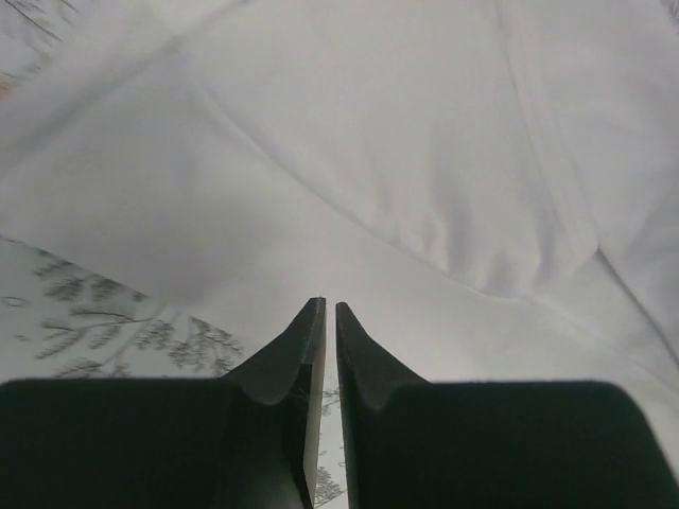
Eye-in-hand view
(1) What's the range from the camera to point (421,82)? Use centimeters. No need to be exact. Write numbers in words.
Solution: eighteen centimetres
(2) what depth is point (667,309) at
Use centimeters. No need to be exact. Write numbers in words.
Solution: twenty-eight centimetres
(3) How far back from the lens is point (281,72)? Use centimeters. No need to be exact. Write numbers in words.
Solution: seventeen centimetres
(4) What's the distance from my viewpoint to point (293,122)? Use centimeters. No need to be exact. Write numbers in words.
Solution: eighteen centimetres
